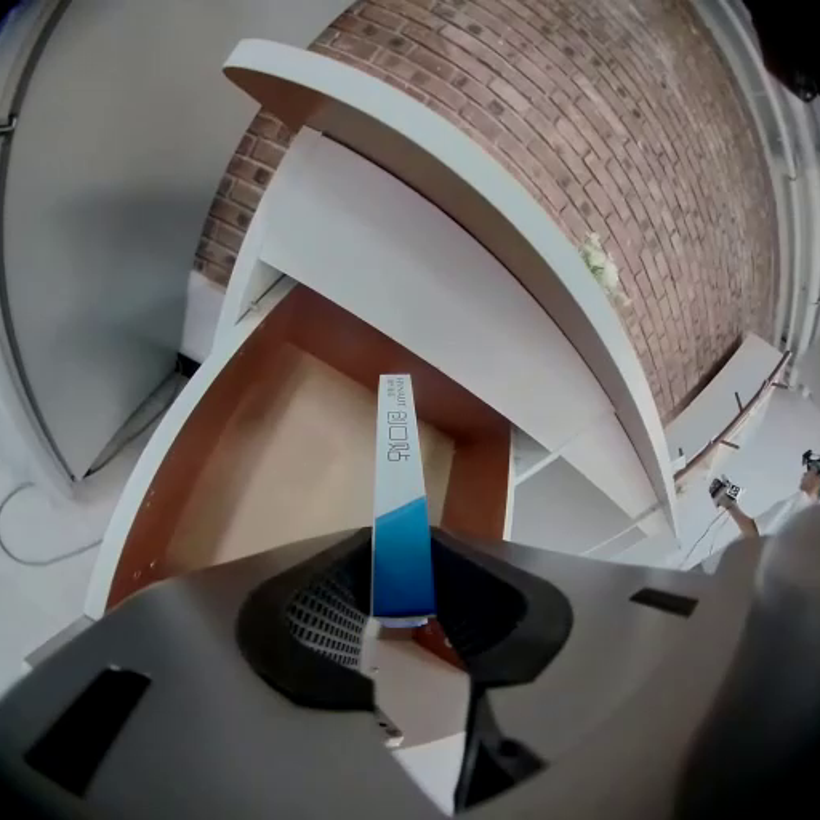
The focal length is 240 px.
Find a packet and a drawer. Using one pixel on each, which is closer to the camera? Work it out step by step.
Packet: at (401, 482), depth ≈ 10.6 cm
Drawer: at (263, 466), depth ≈ 20.4 cm
Depths: 10.6 < 20.4
Closer to the camera: packet
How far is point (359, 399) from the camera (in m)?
0.279
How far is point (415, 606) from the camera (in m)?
0.076
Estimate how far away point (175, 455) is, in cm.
11.4
